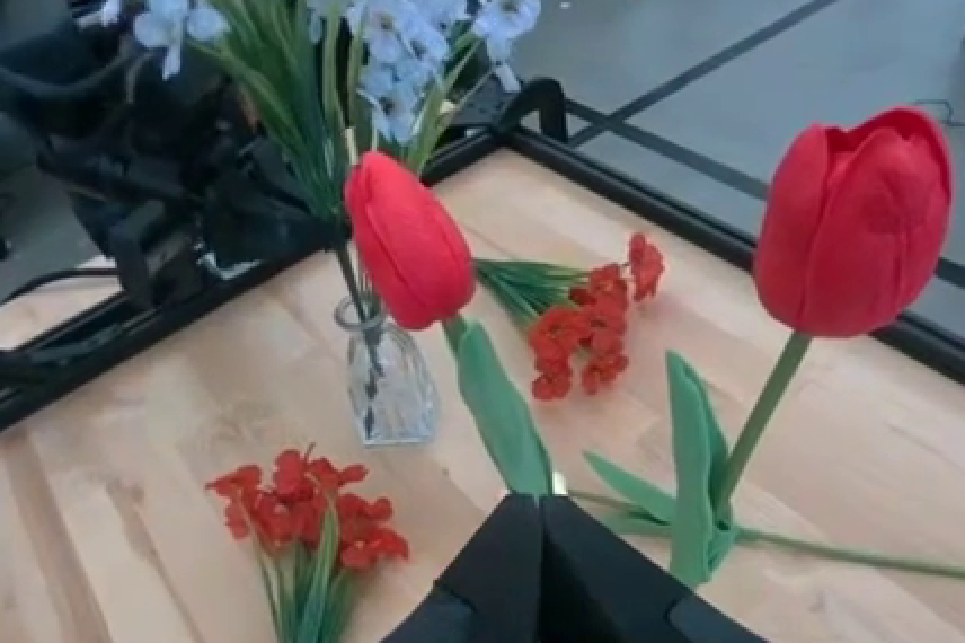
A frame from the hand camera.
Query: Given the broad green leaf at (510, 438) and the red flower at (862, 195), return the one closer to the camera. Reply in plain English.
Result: The red flower is in front.
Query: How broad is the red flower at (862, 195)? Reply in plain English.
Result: Approximately 0.033 meters.
